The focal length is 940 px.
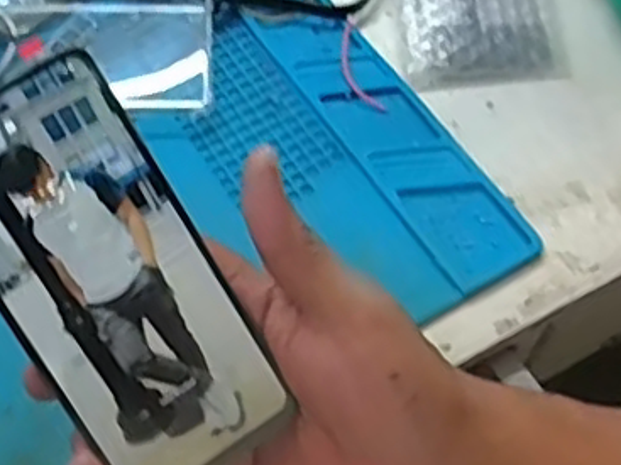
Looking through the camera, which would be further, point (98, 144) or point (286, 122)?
point (286, 122)

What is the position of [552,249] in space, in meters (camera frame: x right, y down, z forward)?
(0.118, 0.008, 0.472)

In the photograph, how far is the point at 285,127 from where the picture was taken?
1.641 ft

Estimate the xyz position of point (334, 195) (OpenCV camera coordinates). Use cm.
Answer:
(1.2, -1.9, 47.9)

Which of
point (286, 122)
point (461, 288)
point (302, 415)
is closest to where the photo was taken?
point (302, 415)

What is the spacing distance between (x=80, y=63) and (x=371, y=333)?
0.140 metres

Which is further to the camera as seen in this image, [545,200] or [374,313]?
[545,200]

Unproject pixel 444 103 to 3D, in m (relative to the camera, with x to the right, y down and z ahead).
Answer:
(0.071, -0.069, 0.511)

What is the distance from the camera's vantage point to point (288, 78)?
1.692 ft

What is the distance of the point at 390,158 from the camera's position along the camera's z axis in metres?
0.489

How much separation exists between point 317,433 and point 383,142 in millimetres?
185

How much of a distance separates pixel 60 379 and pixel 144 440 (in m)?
0.039

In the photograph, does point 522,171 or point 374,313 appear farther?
point 522,171

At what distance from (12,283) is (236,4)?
0.269 m

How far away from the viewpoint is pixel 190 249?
0.343 meters

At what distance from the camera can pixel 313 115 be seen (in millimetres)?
503

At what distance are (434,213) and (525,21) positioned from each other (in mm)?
137

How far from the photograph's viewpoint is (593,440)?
14.27 inches

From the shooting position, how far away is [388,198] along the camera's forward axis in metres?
0.477

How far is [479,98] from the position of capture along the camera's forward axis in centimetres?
51.6

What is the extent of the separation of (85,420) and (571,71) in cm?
33.9

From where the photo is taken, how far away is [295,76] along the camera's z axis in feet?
1.693

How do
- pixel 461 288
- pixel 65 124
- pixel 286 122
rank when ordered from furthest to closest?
pixel 286 122 > pixel 461 288 > pixel 65 124
